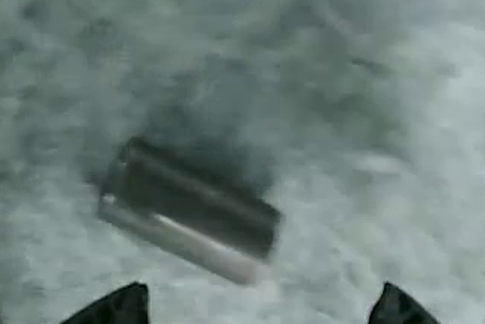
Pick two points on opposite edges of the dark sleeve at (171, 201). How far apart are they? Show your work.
Physical span ~ 3.7 cm
Edge pixels: (108, 172), (273, 249)
Span in pixels = sqrt((273 - 108)**2 + (249 - 172)**2) = 182 px
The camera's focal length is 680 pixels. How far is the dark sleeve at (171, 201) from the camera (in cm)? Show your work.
Depth = focal length * physical span / span in pixels = 680 * 3.7 / 182 = 13.8 cm
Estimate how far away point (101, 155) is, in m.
0.141
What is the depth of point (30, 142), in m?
0.138
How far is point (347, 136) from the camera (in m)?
0.151
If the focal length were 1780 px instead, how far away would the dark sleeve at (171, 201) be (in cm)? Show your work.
Depth = focal length * physical span / span in pixels = 1780 * 3.7 / 182 = 36.2 cm
